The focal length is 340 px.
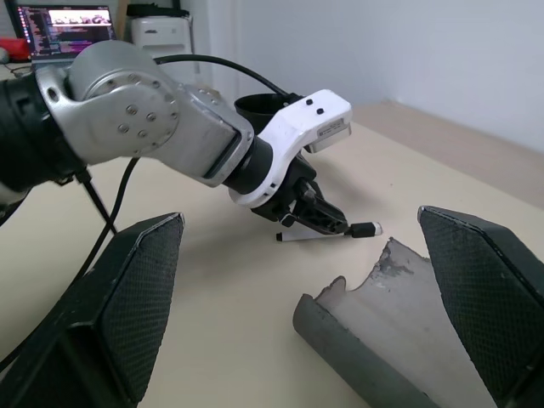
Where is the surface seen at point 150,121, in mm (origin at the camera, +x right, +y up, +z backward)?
(-69, 48, -196)

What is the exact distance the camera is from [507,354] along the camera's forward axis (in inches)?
2.52

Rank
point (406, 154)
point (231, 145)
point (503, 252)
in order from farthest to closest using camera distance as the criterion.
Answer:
1. point (406, 154)
2. point (231, 145)
3. point (503, 252)

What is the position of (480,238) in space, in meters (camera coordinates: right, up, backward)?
(0.047, -0.008, -0.073)

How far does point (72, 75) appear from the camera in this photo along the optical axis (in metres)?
0.185

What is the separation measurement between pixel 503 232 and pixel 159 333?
0.082 m

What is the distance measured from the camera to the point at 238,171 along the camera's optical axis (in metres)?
0.257

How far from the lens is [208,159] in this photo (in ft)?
0.789

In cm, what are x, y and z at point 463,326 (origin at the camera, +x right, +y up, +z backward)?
(4.6, -2.9, -7.8)

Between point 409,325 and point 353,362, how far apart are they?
7.0 centimetres

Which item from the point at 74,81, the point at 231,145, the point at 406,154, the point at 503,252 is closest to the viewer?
the point at 503,252

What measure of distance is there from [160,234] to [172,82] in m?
0.145

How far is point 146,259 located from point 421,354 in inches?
8.68

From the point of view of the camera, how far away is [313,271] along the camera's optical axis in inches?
11.72

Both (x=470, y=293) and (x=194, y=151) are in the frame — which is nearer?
(x=470, y=293)

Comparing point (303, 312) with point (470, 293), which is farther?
point (303, 312)

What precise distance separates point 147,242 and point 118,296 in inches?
0.65

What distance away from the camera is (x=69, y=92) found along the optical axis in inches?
7.24

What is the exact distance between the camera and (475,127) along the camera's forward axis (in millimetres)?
623

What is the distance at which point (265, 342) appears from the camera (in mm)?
235

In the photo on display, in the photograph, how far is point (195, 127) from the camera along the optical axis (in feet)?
0.723
